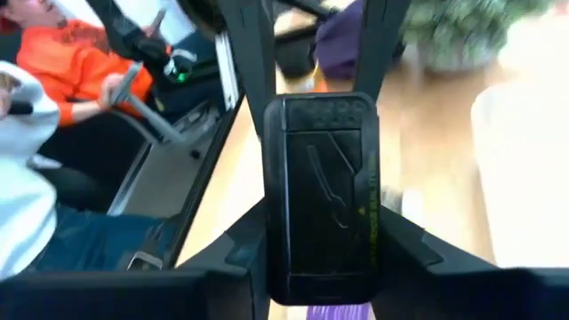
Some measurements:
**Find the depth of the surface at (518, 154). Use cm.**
~28.8cm.

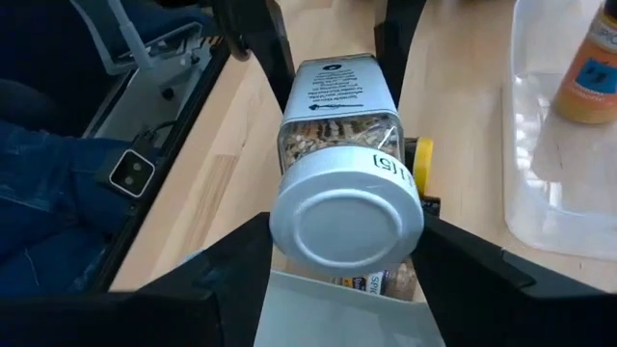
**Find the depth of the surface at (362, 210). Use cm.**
~8.5cm.

